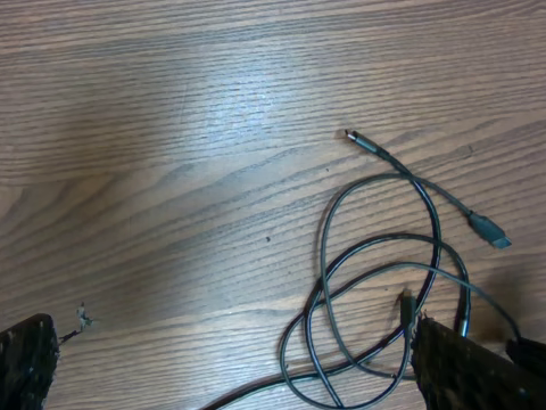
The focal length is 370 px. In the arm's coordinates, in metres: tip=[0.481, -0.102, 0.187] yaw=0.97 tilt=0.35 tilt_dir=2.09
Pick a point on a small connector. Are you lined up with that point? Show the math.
Small connector: pixel (485, 227)
Going straight down, the gripper lands at: (198, 214)
Error right in the image ≈ 0.243 m
Error up in the image ≈ -0.013 m
Image right, in the arm's axes = (cos(yaw), sin(yaw)) = (cos(0.97), sin(0.97)) = (0.565, 0.825)
Image up, in the arm's axes = (-sin(yaw), cos(yaw)) = (-0.825, 0.565)
Move = error right · image right + error up · image up = 0.243 · (0.565, 0.825) + (-0.013) · (-0.825, 0.565) = (0.148, 0.193) m
New position = tip + move = (0.481, -0.102) + (0.148, 0.193) = (0.629, 0.091) m
Length of the move = √(0.148² + 0.193²) = 0.243 m
Lined up (within 0.02 m)? 0.243 ≥ 0.02, so no
